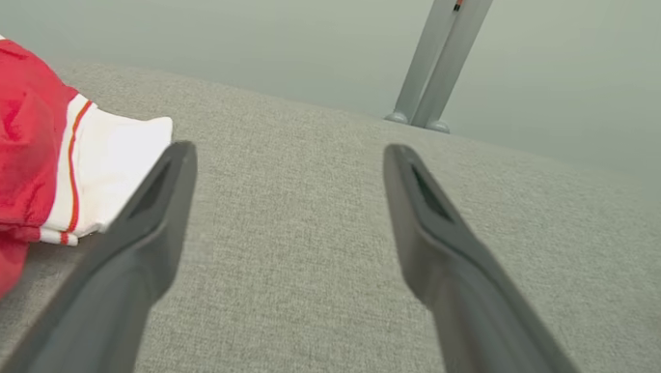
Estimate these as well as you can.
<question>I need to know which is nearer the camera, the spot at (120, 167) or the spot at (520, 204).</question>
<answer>The spot at (120, 167)</answer>
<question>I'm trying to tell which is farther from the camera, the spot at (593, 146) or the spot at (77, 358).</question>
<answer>The spot at (593, 146)</answer>
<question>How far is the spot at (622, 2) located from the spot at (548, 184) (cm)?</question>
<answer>Roughly 42.9 cm</answer>
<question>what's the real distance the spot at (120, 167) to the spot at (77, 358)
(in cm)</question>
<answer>Roughly 22.2 cm</answer>
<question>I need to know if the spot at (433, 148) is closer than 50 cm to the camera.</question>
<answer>Yes</answer>
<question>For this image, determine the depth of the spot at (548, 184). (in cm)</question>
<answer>Roughly 41.6 cm</answer>
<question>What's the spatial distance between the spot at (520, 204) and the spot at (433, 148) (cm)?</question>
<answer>Roughly 8.3 cm</answer>
